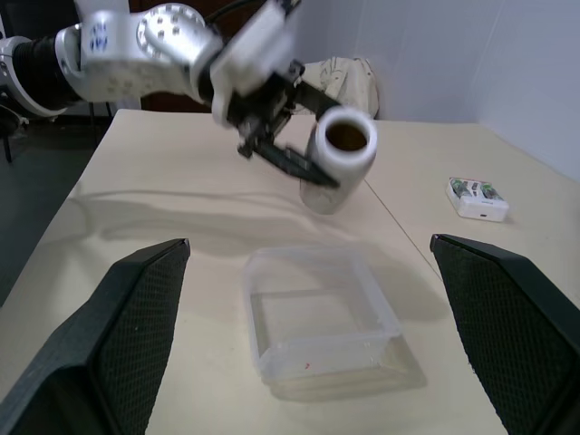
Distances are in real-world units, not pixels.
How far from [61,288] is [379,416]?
0.935 feet

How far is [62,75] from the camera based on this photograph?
30.3 centimetres

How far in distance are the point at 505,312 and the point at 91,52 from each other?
1.085ft

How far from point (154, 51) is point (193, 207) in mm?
194

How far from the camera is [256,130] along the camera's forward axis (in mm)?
261

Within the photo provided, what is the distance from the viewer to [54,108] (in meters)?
0.335

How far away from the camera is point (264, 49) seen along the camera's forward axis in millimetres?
223

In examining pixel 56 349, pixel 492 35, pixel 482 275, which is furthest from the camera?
pixel 492 35

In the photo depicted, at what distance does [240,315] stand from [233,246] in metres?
0.092

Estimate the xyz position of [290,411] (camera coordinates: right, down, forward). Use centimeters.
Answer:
(0.3, 13.4, 24.7)

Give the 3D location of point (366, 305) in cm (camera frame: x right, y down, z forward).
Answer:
(7.2, 7.8, 31.7)

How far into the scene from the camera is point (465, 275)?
0.086 metres

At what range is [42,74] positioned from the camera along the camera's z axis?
1.002ft

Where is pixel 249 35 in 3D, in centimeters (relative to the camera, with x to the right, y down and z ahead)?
(-2.2, -11.3, 22.1)

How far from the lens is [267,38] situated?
0.221 meters

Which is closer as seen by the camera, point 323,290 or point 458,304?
point 458,304

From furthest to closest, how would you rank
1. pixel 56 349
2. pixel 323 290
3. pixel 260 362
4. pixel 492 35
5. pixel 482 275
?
pixel 492 35
pixel 323 290
pixel 260 362
pixel 482 275
pixel 56 349

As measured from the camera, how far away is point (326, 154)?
0.238m

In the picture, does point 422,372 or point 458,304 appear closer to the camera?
point 458,304

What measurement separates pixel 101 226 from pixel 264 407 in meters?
0.264

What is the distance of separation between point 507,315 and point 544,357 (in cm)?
1.1

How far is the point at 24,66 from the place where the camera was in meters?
0.304

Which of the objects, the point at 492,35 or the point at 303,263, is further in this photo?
the point at 492,35
